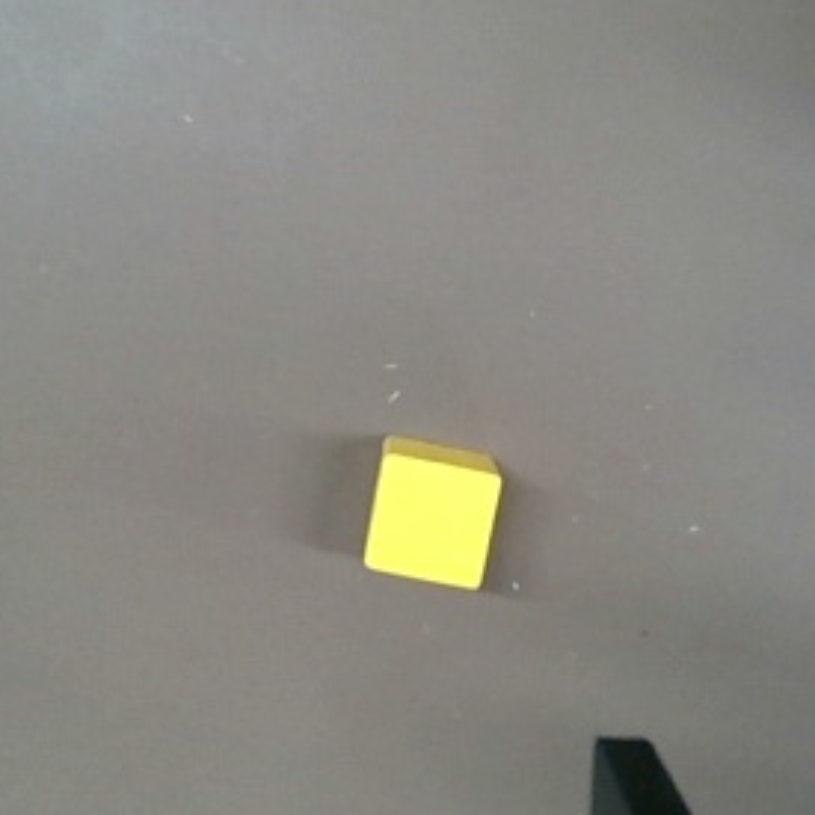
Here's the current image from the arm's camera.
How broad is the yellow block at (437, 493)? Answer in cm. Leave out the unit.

5

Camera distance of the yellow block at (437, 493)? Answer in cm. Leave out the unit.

49

